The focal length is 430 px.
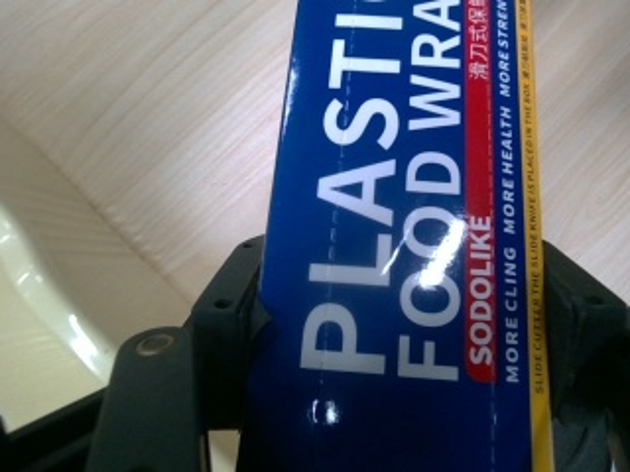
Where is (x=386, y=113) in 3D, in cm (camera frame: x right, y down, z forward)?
(1.5, -2.6, 9.0)

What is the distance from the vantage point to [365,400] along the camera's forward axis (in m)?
0.07

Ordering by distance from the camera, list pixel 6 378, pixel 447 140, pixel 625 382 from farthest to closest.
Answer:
pixel 6 378 > pixel 447 140 > pixel 625 382

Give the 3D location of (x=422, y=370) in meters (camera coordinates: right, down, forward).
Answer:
(0.019, 0.024, 0.076)

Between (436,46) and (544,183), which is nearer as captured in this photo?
(436,46)

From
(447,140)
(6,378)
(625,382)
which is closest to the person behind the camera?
(625,382)

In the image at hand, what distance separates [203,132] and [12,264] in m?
0.17

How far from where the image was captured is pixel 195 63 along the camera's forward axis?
0.30 m

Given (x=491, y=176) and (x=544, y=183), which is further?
(x=544, y=183)

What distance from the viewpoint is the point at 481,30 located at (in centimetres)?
9.3

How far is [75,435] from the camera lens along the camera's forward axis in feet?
0.22

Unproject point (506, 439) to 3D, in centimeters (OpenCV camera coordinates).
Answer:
(3.3, 3.5, 7.1)

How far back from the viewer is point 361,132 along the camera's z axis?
0.294 ft

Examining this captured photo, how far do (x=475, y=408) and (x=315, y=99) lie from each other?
0.07 metres

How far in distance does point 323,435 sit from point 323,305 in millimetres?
23

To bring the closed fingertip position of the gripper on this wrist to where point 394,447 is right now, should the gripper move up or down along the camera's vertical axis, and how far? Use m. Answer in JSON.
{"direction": "down", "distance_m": 0.029}

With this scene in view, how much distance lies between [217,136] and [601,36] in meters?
0.30

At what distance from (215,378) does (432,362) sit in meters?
0.04

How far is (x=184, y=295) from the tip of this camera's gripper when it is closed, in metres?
0.22

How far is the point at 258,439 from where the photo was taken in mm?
76

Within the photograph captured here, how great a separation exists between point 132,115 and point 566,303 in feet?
0.97

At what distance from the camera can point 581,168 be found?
0.31m

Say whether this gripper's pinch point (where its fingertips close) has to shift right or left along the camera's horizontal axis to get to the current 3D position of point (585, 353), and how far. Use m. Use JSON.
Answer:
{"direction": "right", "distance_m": 0.028}

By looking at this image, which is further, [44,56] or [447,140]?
[44,56]

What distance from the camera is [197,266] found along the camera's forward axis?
298mm

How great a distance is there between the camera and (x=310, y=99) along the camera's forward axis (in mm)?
93

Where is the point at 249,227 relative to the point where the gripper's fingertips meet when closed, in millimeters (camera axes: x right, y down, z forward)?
(-63, -14, 187)
